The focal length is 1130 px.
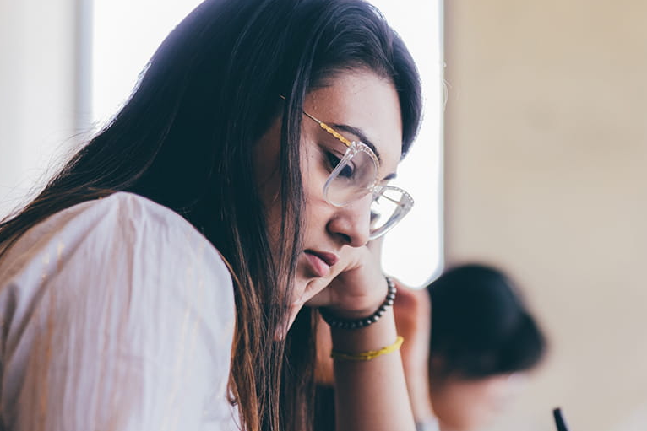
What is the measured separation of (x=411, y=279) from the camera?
15.8ft

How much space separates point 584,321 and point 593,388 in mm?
274

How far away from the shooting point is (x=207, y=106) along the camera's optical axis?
0.88m

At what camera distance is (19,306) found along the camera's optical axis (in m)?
0.65

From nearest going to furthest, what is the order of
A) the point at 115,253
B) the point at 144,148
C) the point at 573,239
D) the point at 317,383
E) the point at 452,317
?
the point at 115,253
the point at 144,148
the point at 317,383
the point at 452,317
the point at 573,239

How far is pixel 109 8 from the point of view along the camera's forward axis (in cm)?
525

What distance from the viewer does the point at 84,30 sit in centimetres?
529

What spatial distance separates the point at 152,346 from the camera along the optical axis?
0.60m

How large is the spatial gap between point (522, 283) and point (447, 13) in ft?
4.24

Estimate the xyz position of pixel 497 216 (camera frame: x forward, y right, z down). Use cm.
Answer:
(463, 72, 0)

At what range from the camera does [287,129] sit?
867 millimetres

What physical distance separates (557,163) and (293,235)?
12.8 ft

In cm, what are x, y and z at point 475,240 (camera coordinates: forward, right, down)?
(464, 63, 10)

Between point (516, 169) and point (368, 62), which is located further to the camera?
point (516, 169)

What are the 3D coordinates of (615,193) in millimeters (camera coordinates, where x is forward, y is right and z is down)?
(4577, 1203, -93)

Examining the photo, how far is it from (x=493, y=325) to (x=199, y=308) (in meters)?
1.37

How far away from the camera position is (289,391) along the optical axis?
3.61 ft

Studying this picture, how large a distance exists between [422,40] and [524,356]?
3041 millimetres

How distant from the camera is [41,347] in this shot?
0.61 m

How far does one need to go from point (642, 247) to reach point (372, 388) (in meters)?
3.63

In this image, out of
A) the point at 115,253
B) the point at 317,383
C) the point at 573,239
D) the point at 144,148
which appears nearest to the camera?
the point at 115,253

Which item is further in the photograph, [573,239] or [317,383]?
[573,239]

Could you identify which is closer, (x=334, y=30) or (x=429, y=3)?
(x=334, y=30)
